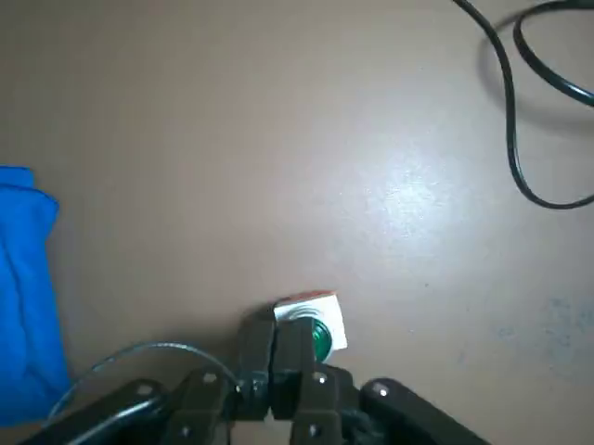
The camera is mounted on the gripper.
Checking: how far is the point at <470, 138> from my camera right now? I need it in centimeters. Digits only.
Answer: 24.0
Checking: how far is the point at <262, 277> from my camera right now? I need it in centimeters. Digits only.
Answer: 25.0
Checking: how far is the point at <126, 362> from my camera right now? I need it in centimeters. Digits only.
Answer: 25.8
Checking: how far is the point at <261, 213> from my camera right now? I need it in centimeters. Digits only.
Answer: 24.9
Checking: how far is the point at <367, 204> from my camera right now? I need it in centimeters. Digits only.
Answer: 24.5
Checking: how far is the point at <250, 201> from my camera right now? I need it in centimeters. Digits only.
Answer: 24.9
